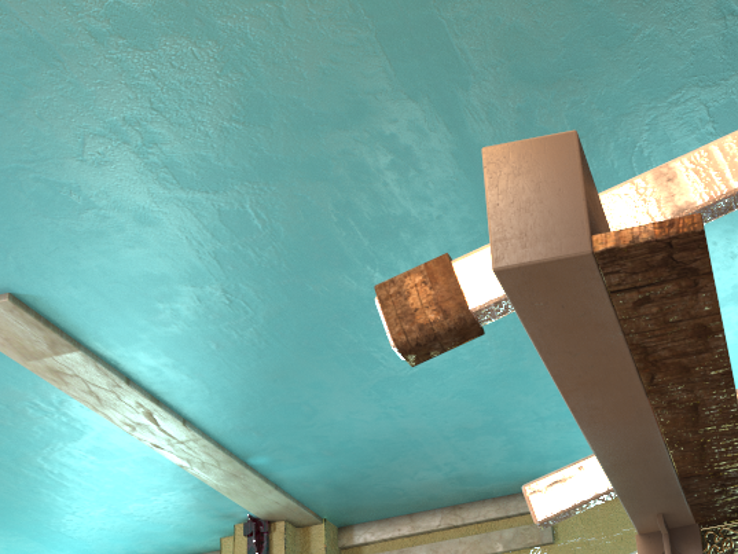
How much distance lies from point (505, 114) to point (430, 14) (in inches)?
26.6

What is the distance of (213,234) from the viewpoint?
5.77 m

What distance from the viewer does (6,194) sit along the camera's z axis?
5471 millimetres

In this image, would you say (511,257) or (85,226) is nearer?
(511,257)

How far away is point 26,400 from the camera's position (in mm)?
7221

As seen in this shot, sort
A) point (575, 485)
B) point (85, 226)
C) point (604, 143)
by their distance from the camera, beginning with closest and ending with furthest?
1. point (575, 485)
2. point (604, 143)
3. point (85, 226)

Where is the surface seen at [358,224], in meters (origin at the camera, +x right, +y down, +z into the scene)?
(-0.04, -0.24, 5.72)

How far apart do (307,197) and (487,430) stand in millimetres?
3004

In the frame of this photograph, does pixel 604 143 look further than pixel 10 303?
No

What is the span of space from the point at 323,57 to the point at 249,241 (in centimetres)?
135

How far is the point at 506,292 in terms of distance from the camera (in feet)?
6.79

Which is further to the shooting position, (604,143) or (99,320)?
(99,320)

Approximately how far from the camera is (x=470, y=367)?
23.3ft

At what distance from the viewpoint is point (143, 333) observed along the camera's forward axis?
21.6ft

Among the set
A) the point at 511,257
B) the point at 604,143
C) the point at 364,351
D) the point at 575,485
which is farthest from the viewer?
the point at 364,351

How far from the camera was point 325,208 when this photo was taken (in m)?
5.60

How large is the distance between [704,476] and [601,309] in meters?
1.03

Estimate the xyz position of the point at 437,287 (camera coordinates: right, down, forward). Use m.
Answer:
(0.15, 0.02, 2.47)

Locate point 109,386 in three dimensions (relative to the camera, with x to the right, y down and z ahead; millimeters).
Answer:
(-1401, 630, 7022)

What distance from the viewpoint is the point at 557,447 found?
8286 millimetres

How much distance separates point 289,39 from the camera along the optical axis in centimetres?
464

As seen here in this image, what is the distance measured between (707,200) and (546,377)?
498cm

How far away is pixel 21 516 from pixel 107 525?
60cm
